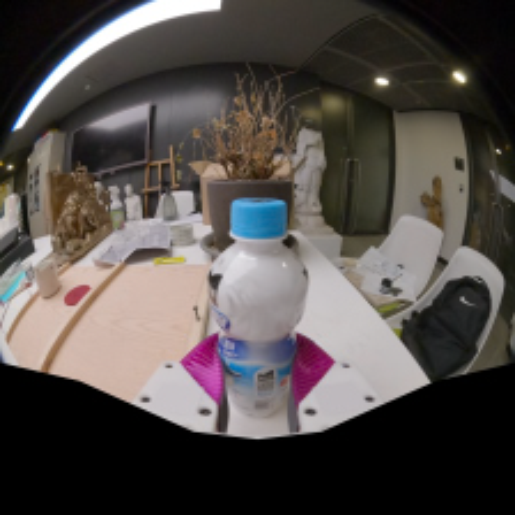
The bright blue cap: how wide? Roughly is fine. ~2 centimetres
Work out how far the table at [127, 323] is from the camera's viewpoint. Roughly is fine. ~27 centimetres
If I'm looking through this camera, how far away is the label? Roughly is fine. ~10 centimetres
